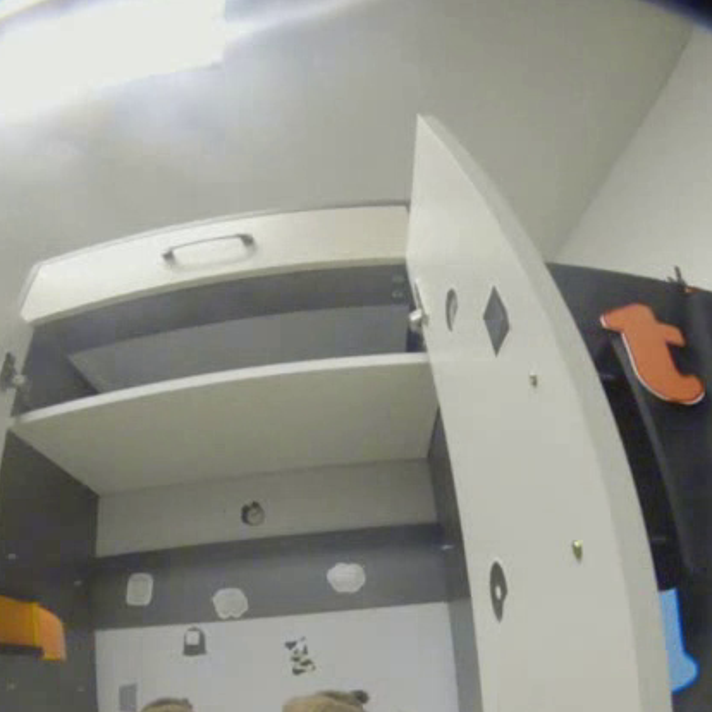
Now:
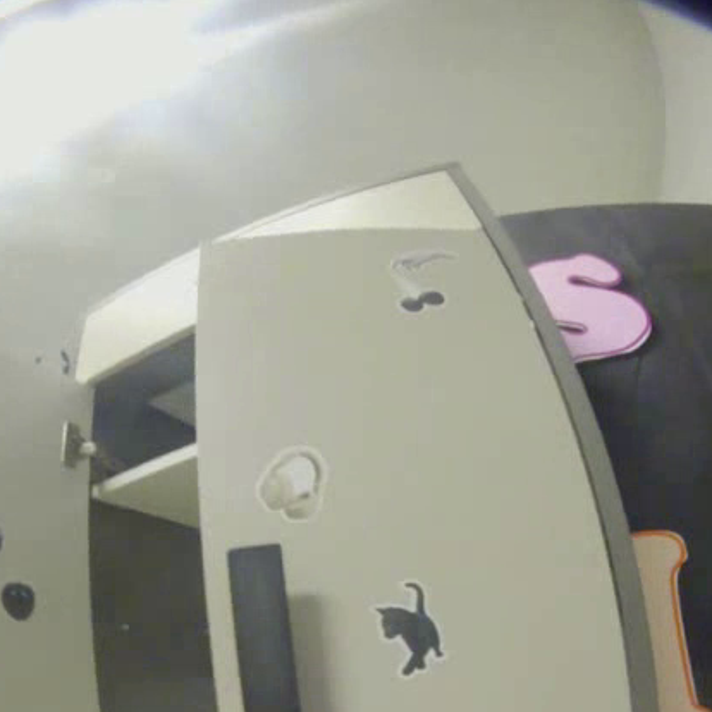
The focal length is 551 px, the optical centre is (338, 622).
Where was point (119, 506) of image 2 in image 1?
[24, 440]
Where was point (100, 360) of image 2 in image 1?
[45, 306]
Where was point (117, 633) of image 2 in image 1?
[5, 561]
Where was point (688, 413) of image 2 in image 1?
hidden
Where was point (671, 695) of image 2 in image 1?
hidden
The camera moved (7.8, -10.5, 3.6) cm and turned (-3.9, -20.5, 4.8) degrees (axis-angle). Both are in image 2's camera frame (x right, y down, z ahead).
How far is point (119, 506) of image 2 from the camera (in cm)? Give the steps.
Same point in image 1: (24, 440)
Lens distortion: too large to triangulate
Depth ≈ 60.1 cm
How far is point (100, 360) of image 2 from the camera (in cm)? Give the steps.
Same point in image 1: (45, 306)
Lens distortion: too large to triangulate
Depth ≈ 55.8 cm
